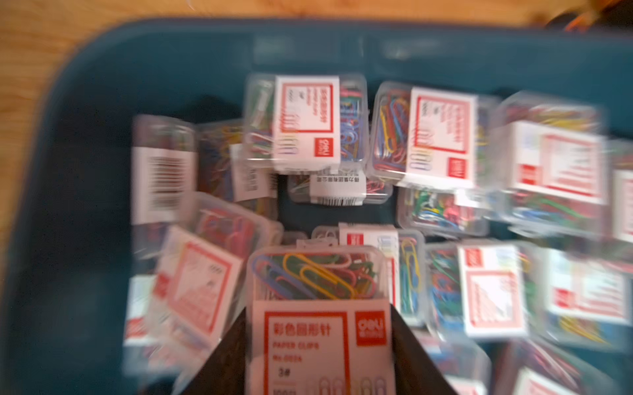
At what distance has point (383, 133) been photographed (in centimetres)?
12.6

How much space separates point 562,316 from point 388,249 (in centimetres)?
11.2

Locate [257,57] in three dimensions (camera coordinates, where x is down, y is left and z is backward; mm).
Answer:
(-70, 34, -123)

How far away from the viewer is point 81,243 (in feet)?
0.370

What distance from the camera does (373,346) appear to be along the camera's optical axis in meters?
0.065

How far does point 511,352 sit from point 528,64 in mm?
158

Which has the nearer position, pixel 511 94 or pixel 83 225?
pixel 83 225

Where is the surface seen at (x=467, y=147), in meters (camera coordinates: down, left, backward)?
(-0.023, -0.081, -0.121)

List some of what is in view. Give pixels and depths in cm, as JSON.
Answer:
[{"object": "storage box", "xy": [172, 68], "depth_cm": 12.9}]

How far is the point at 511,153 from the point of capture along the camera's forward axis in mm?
124

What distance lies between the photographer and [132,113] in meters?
0.138

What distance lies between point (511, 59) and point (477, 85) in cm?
1.8

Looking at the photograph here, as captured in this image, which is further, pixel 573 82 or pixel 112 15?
pixel 112 15

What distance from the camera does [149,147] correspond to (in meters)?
0.130

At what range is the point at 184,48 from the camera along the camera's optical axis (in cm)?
11.9

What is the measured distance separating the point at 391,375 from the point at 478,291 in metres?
0.106

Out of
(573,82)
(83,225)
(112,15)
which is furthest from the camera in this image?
(112,15)

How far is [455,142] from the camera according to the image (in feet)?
0.399
